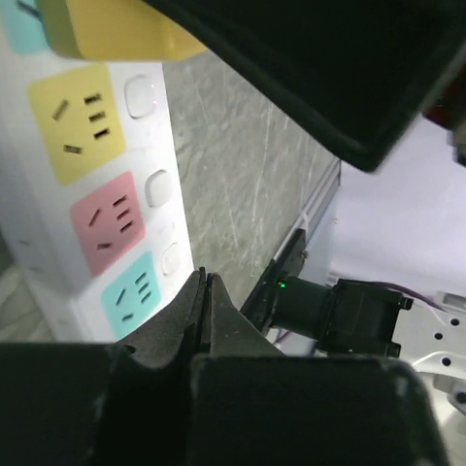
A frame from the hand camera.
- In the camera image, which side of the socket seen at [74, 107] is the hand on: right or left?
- right
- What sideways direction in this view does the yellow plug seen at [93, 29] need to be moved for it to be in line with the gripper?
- right
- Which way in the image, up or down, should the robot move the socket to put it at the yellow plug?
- up
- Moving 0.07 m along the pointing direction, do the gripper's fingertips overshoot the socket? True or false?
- true
